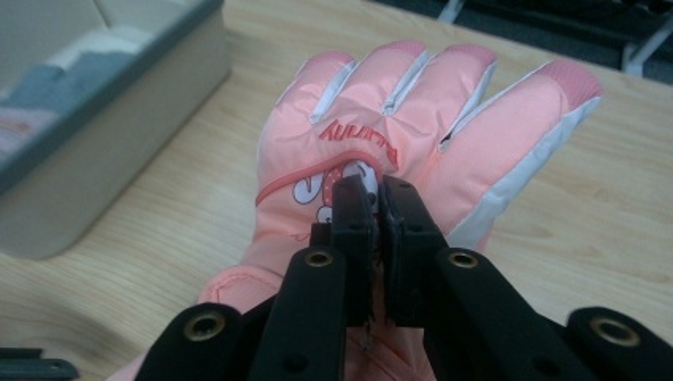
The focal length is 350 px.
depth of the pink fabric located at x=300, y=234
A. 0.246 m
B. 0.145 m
B
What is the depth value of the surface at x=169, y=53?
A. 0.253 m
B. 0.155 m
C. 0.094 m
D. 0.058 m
A
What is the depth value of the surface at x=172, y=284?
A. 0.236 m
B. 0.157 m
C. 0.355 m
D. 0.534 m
A
